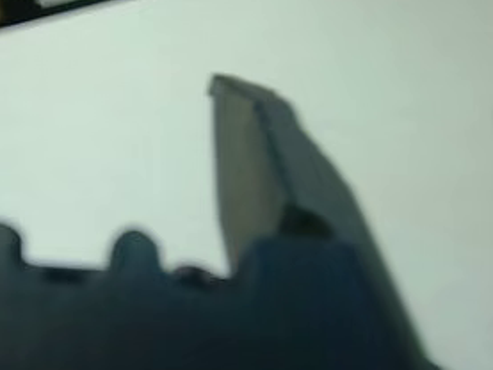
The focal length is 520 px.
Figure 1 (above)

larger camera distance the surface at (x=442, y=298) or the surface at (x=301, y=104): The surface at (x=301, y=104)
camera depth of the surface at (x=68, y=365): 45 mm
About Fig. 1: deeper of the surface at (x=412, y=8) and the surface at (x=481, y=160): The surface at (x=412, y=8)
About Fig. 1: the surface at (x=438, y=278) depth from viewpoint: 331 mm
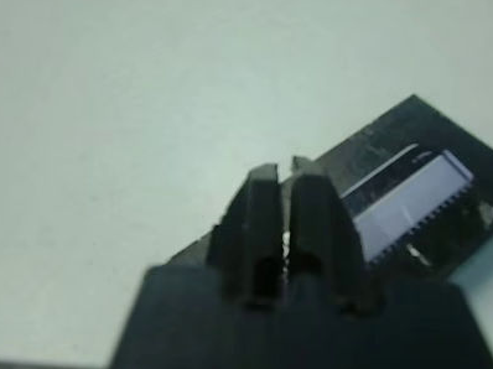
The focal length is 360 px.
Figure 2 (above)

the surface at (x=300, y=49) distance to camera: 179 mm
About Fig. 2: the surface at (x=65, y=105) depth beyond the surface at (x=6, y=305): 47 mm
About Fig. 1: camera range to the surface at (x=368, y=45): 591 mm
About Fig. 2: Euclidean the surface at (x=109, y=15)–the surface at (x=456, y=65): 176 mm
